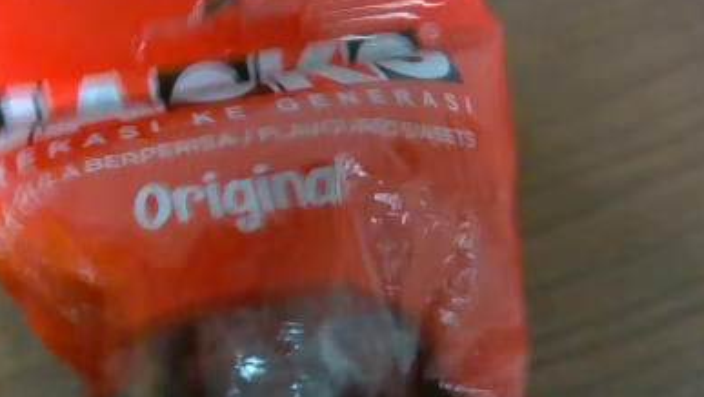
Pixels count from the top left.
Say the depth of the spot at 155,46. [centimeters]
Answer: 9.4
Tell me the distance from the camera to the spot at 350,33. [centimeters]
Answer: 10.3
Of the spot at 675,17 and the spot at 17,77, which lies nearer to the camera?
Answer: spot at 17,77
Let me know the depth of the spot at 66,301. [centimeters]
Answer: 8.3
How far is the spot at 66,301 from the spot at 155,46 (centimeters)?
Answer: 4.3
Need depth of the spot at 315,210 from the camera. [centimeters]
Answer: 8.8
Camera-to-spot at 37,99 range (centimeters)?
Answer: 8.9
